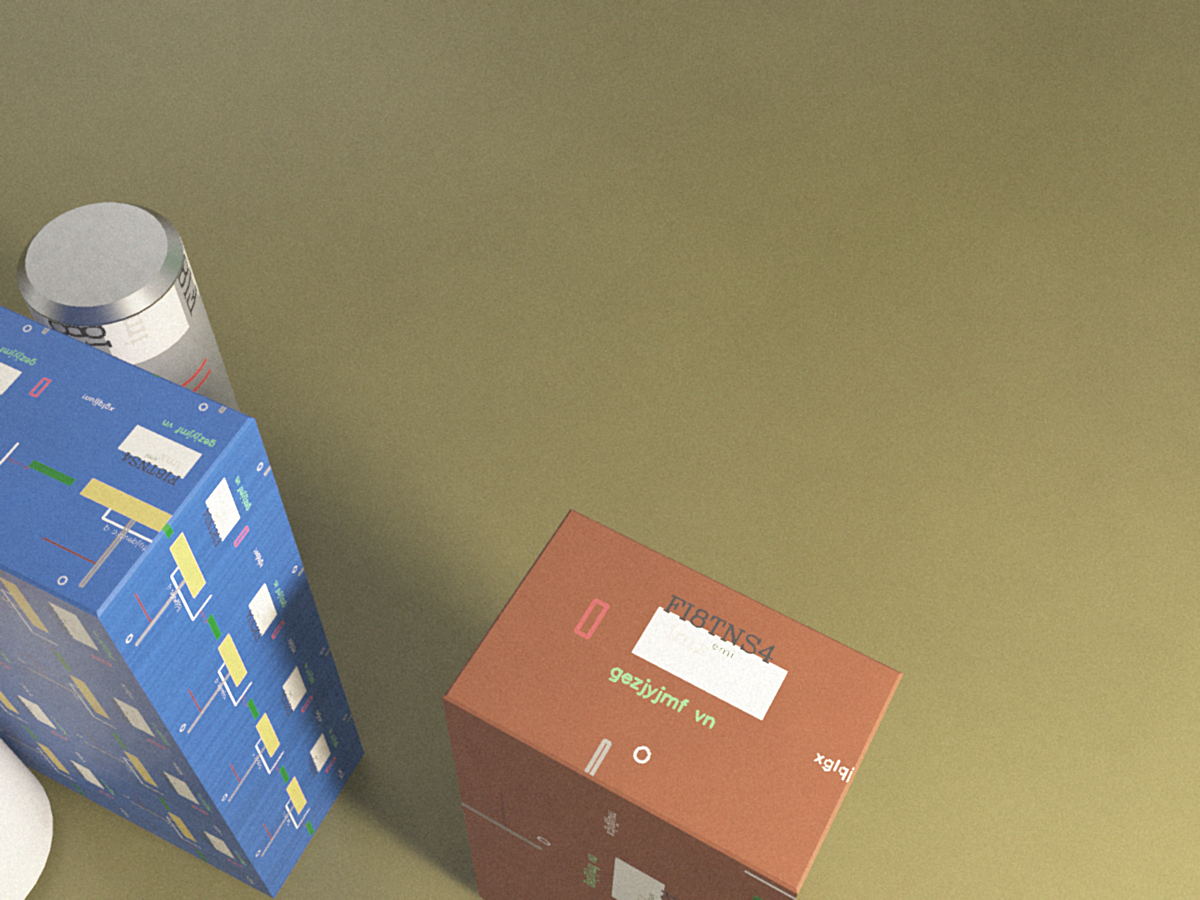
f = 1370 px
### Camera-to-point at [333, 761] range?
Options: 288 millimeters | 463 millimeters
463 millimeters

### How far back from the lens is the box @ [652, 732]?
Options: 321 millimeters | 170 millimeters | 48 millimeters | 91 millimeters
321 millimeters

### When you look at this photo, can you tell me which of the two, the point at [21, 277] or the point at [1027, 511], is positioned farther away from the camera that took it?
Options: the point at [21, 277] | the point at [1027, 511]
the point at [1027, 511]

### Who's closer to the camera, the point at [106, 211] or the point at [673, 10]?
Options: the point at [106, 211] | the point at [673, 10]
the point at [106, 211]

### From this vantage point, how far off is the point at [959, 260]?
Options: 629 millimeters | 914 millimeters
629 millimeters

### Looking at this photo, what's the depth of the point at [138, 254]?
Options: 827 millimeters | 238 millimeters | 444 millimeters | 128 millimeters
444 millimeters

